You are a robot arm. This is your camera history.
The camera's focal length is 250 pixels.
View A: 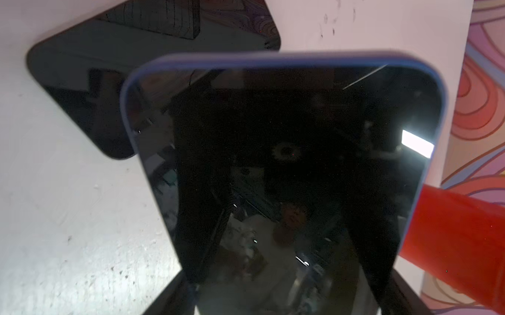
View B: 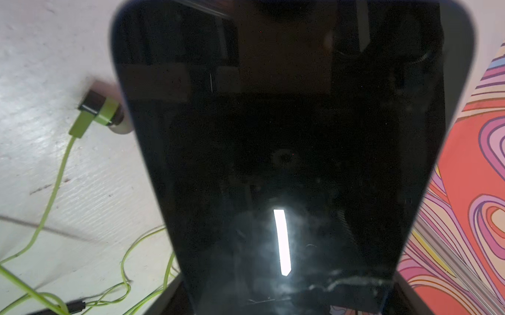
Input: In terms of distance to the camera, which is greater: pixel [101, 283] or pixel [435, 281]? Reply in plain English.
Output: Pixel [435, 281] is further.
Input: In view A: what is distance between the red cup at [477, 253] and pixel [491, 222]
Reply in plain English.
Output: Roughly 3.5 cm.
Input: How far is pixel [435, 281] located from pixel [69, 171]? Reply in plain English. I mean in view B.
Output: ~90.2 cm
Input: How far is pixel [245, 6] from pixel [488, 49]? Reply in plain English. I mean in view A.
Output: Looks like 46.5 cm.
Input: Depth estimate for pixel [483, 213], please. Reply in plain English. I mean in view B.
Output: About 52.8 cm.
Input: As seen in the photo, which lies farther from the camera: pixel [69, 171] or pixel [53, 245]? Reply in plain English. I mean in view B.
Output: Pixel [53, 245] is the farther one.
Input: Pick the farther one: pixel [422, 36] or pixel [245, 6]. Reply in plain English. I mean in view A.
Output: It's pixel [422, 36].
